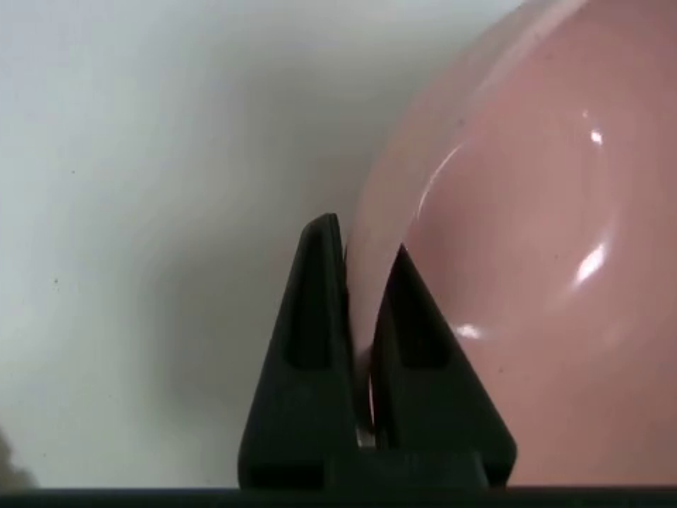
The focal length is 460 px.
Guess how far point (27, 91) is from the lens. roughly 0.14 m
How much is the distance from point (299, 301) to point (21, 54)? roughly 0.13 m
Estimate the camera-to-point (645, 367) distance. roughly 0.15 m
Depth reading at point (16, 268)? roughly 0.14 m
